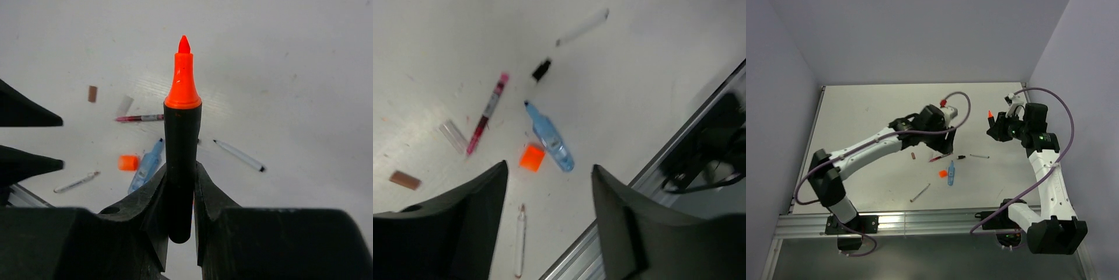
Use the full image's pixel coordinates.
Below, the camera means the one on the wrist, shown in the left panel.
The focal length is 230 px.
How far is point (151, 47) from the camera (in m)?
0.414
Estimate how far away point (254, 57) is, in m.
0.355
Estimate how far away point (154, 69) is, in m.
0.410
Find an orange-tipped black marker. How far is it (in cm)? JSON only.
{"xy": [181, 134], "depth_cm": 10.0}
